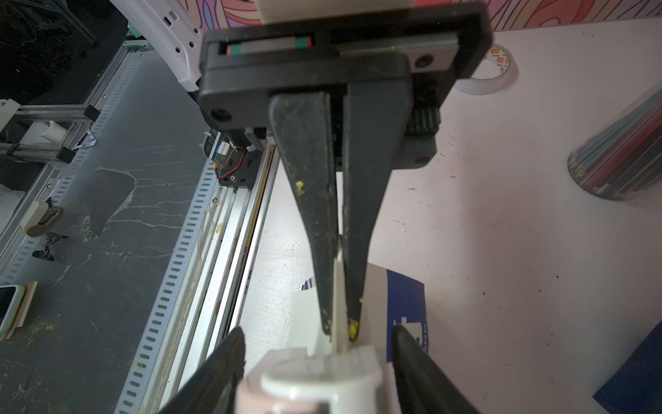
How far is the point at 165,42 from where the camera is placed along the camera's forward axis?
0.927 ft

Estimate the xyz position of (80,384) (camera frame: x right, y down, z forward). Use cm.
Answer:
(-36.6, 25.3, 35.2)

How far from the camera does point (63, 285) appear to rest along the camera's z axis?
426 millimetres

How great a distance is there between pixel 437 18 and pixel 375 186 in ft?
0.195

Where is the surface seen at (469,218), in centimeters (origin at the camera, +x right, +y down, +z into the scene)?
(21.6, 1.6, 33.3)

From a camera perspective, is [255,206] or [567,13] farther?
[567,13]

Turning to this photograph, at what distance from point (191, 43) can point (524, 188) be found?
0.494 m

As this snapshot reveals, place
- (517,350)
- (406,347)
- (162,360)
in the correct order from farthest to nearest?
(162,360)
(517,350)
(406,347)

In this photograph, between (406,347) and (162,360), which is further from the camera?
(162,360)

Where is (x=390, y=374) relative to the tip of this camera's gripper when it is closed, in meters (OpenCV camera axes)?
(0.030, 0.016, 0.004)

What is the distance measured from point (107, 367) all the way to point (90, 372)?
0.030 metres

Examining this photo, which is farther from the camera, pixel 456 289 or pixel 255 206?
pixel 255 206

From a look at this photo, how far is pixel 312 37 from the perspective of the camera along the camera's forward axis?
0.085 metres

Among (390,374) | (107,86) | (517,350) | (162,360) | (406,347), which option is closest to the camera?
(406,347)

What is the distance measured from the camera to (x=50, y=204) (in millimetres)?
501

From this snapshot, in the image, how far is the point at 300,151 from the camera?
0.266 feet

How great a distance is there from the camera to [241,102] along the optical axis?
3.43 inches

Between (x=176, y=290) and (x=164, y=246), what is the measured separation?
0.083 m

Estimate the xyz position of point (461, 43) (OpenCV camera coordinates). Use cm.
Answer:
(5.3, -5.6, 8.6)

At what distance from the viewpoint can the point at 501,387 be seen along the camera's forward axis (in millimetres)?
261

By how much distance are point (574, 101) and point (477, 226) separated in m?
0.259

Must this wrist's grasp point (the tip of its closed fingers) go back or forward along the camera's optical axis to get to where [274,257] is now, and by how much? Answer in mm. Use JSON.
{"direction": "forward", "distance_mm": 274}

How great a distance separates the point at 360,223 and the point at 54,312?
1.993 ft

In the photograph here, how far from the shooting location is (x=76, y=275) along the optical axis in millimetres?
428

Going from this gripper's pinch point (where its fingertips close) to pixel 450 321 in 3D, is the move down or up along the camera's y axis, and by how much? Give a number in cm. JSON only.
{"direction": "down", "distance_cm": 8.5}

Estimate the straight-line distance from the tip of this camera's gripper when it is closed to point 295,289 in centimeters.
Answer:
25.8

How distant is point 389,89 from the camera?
77 mm
